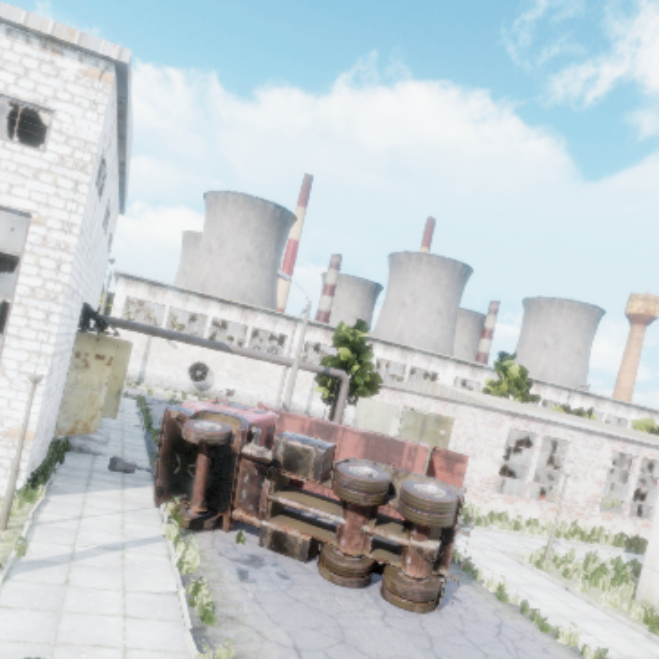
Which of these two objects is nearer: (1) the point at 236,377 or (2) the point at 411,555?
(2) the point at 411,555

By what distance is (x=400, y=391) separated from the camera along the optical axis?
36165 mm

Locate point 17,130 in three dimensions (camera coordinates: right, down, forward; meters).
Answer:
(-12.59, -7.85, 23.33)

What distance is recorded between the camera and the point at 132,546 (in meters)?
12.2

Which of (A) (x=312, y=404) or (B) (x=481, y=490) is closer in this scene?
(B) (x=481, y=490)

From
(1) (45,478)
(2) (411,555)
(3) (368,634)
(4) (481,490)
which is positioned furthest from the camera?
(4) (481,490)

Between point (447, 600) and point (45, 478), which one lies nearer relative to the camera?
point (447, 600)

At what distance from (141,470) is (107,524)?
6.46 m

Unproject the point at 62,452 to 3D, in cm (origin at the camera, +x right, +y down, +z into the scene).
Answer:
(-865, 404, 1784)

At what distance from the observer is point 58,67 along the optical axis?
1415cm

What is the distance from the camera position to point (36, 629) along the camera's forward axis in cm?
800

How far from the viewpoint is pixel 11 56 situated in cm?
1380

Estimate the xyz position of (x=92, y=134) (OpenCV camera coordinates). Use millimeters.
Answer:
(-5861, -4718, 14389)

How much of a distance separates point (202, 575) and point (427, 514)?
4956mm

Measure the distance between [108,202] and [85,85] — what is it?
890cm

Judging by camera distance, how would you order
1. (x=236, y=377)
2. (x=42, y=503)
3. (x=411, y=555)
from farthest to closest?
(x=236, y=377)
(x=42, y=503)
(x=411, y=555)

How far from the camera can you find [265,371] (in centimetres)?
5762

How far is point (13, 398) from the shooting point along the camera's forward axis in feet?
44.7

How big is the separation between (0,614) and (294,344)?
5062 cm

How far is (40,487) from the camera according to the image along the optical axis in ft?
45.1

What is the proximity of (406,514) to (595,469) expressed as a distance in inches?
796

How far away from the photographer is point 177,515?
14.3 m

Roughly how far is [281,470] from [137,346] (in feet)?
140
